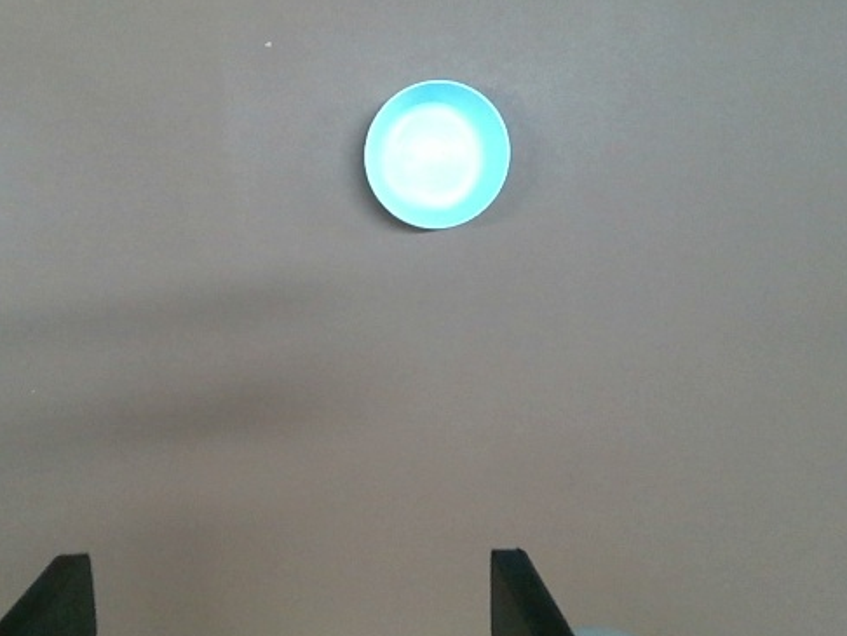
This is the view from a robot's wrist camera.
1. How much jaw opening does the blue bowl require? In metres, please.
Approximately 0.12 meters
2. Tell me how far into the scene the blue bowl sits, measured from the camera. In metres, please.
Approximately 0.59 meters
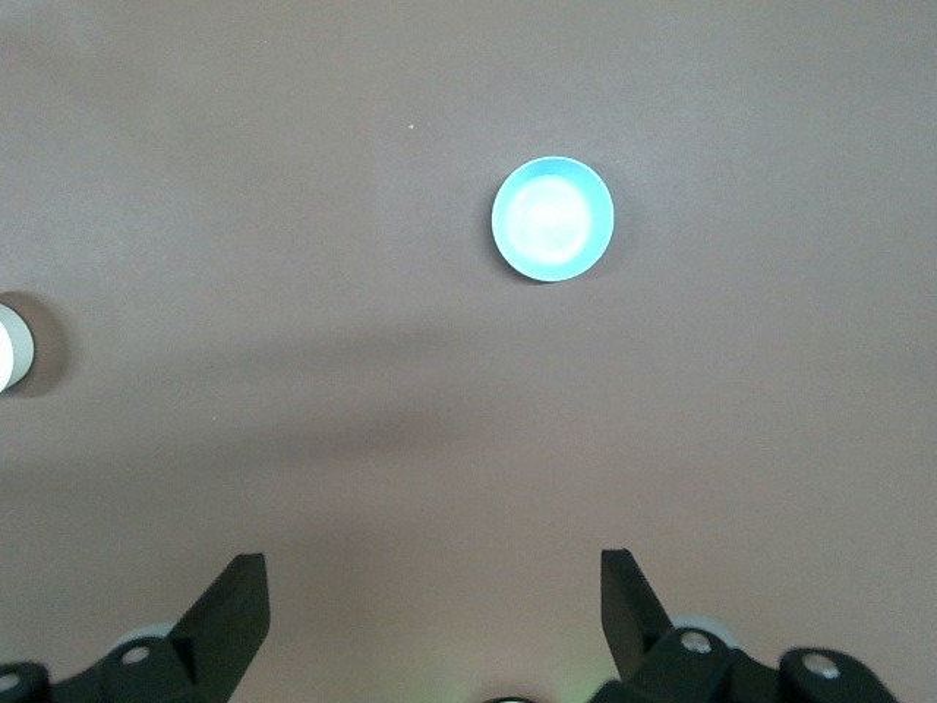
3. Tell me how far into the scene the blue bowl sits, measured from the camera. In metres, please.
Approximately 0.59 meters
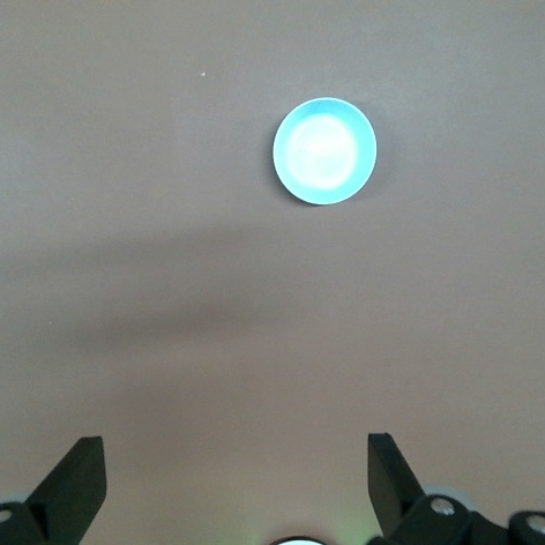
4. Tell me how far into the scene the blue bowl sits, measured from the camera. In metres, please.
Approximately 0.55 meters
